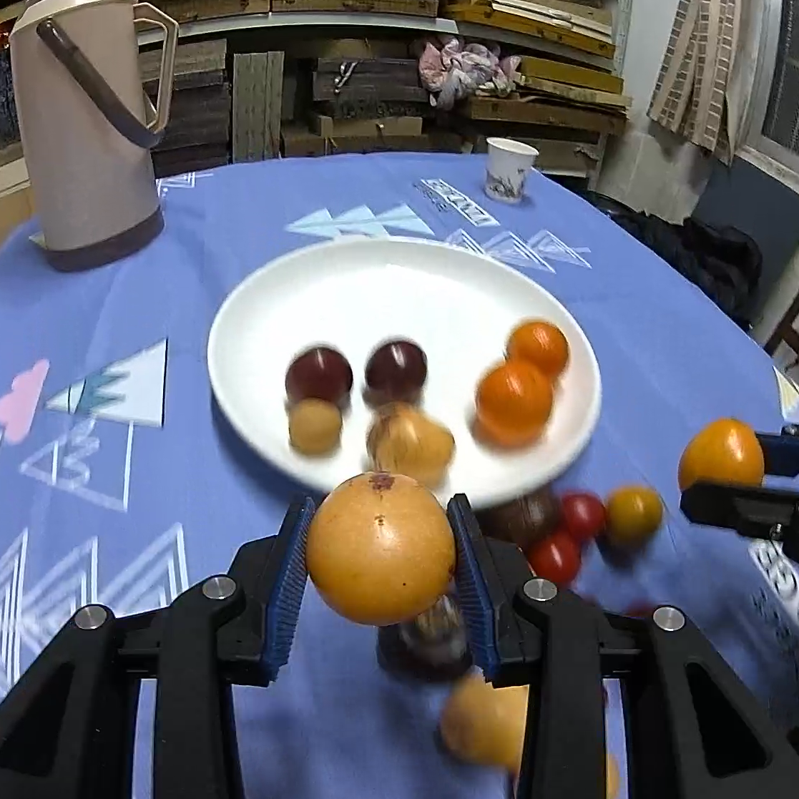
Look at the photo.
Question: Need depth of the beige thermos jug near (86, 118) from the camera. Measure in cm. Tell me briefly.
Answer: Roughly 29.5 centimetres.

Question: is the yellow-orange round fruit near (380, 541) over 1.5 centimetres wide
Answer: yes

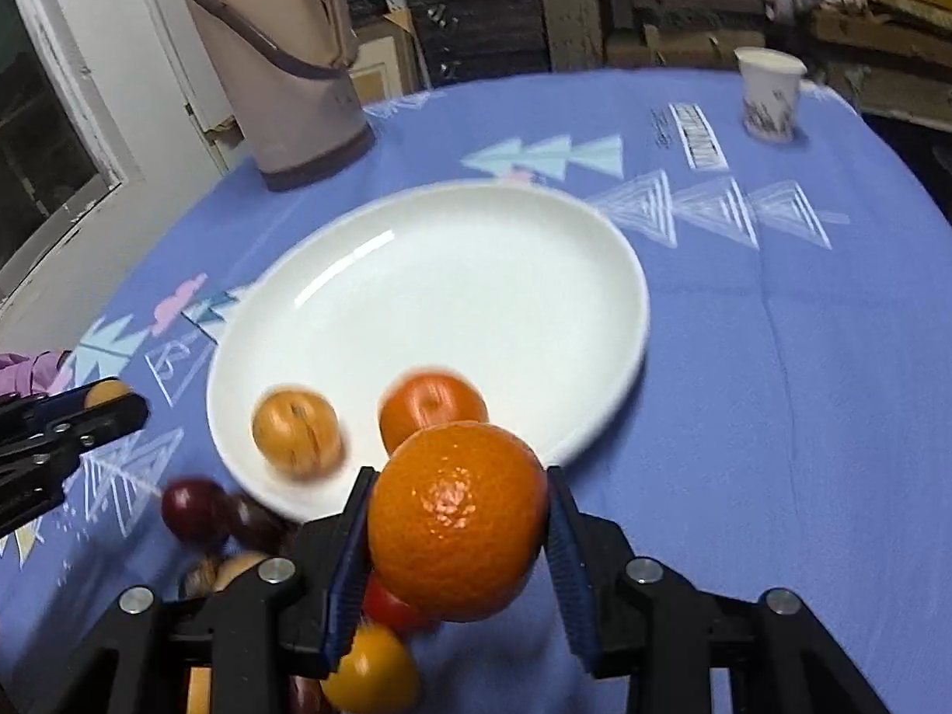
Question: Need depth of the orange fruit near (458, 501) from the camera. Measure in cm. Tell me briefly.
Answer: Roughly 9.2 centimetres.

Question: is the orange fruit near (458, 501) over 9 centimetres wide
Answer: no

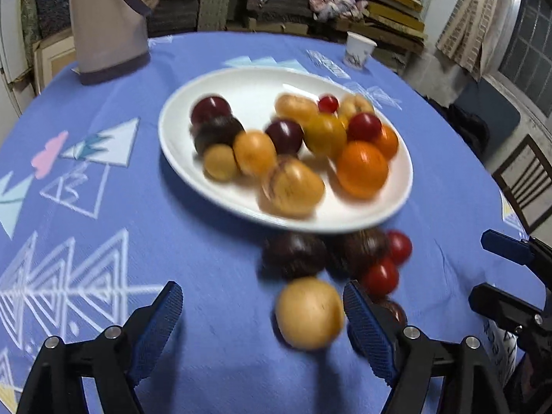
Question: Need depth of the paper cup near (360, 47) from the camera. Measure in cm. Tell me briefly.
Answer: Roughly 40.7 centimetres.

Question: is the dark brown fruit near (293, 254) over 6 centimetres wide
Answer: no

